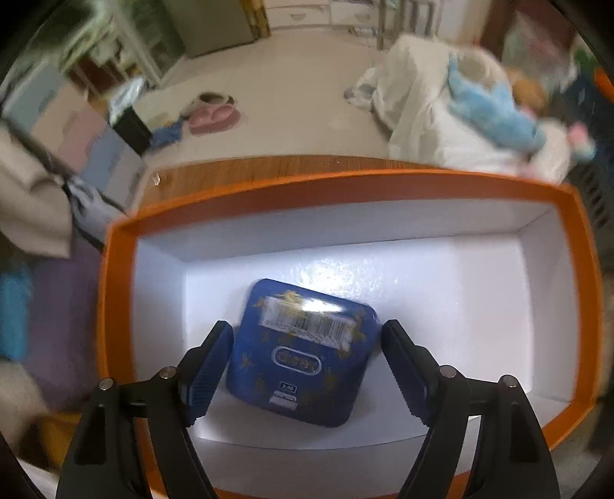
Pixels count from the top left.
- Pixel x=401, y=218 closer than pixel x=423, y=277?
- Yes
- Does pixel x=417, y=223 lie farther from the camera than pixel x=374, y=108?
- No
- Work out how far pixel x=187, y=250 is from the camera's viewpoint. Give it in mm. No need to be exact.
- 119 millimeters
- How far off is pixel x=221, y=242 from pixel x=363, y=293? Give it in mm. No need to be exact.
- 79 millimeters
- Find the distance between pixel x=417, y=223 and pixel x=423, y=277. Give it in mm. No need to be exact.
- 34 millimeters
